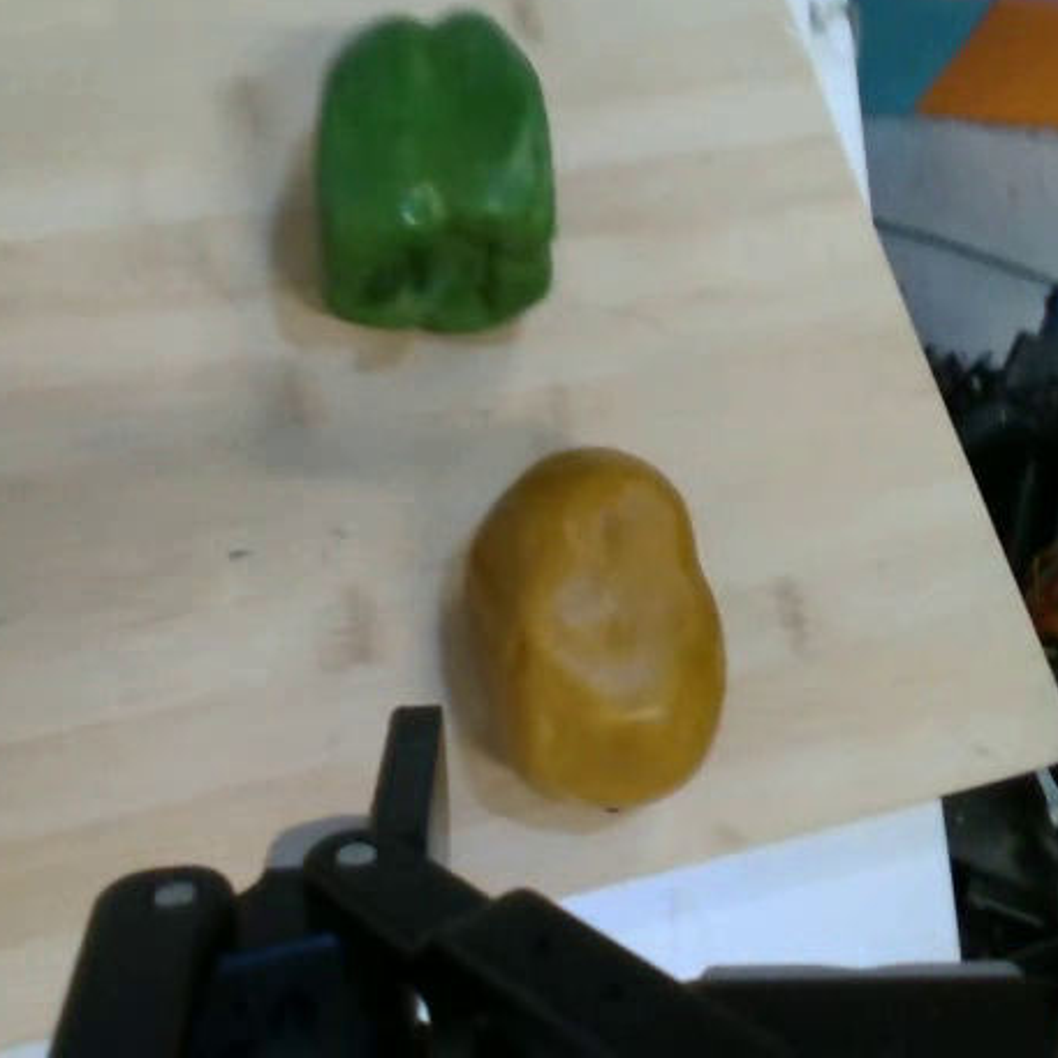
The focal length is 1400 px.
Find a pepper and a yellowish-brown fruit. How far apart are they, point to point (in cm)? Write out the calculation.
Pepper: at (434, 190), depth ≈ 36.6 cm
Yellowish-brown fruit: at (593, 612), depth ≈ 34.3 cm
Difference across the image ≈ 11.6 cm
Depth difference = 36.6 − 34.3 = 2.3 cm
Distance = √(difference across the image² + depth difference²) = √(11.6² + 2.3²) = 11.8 cm
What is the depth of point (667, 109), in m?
0.470
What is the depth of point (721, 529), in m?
0.415
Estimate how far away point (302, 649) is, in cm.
37.9
